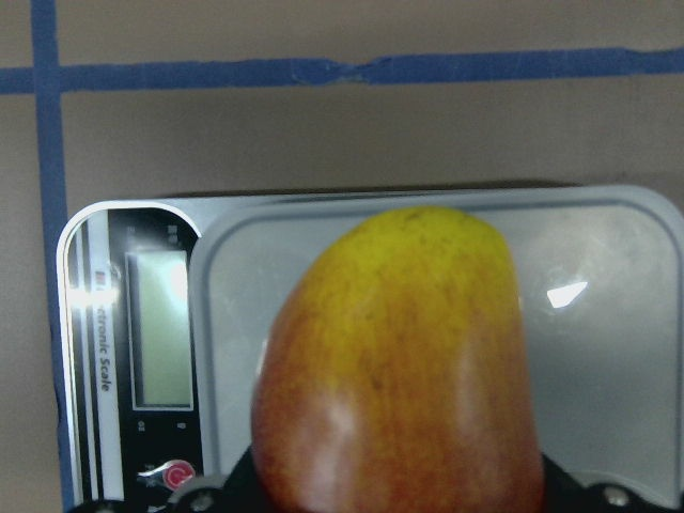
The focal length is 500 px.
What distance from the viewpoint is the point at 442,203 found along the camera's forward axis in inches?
5.69

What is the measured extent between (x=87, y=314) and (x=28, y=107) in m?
0.09

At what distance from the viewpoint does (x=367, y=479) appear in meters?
0.10

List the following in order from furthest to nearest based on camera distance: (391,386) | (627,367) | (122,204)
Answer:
(122,204) > (627,367) > (391,386)

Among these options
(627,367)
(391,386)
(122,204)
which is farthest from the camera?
(122,204)

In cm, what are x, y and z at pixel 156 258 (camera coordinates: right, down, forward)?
(-6.3, 0.0, 16.5)

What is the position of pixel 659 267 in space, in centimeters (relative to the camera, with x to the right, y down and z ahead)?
(9.1, 0.3, 14.2)

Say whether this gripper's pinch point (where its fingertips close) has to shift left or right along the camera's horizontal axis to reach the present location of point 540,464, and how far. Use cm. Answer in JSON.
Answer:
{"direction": "right", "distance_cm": 3.4}

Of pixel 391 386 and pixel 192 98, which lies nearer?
pixel 391 386

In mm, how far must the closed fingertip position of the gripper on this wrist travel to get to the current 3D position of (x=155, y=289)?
89

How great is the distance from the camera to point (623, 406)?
0.478 feet

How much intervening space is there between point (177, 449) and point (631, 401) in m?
0.14

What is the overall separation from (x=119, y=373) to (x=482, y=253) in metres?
0.13

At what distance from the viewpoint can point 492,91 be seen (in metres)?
0.18

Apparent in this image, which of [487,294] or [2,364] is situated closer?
[487,294]

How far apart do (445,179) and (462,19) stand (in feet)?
0.19

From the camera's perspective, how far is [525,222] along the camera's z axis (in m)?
0.14

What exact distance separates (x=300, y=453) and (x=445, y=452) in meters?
0.03

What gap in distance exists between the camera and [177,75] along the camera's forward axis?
183 millimetres

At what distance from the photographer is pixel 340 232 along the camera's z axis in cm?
14.7

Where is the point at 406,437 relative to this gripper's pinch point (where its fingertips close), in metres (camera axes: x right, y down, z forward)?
(0.000, -0.020, -0.057)

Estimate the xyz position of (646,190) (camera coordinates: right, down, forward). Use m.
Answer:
(0.087, -0.020, 0.143)

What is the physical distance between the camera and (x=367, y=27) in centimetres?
17.9

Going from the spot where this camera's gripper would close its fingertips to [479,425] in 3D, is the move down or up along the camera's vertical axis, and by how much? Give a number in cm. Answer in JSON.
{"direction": "up", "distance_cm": 2.1}

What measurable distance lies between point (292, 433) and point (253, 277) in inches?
2.16

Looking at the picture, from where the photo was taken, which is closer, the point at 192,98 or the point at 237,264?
the point at 237,264

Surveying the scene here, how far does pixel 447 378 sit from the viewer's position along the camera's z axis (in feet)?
0.36
